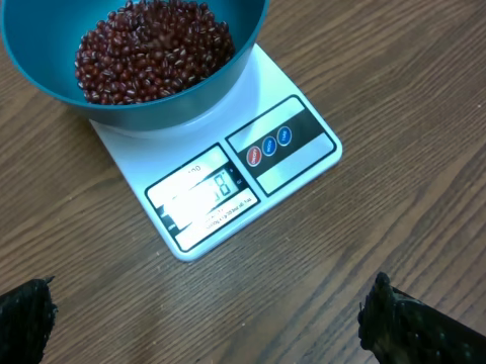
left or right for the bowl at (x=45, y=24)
Hmm, left.

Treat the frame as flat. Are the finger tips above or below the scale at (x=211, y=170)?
In the frame, the finger tips are below the scale at (x=211, y=170).

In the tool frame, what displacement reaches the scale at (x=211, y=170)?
It's 0.2 cm left, 2.9 cm down and 15.7 cm forward.

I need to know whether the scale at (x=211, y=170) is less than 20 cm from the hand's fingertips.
Yes

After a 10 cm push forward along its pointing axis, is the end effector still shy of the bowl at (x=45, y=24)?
Yes

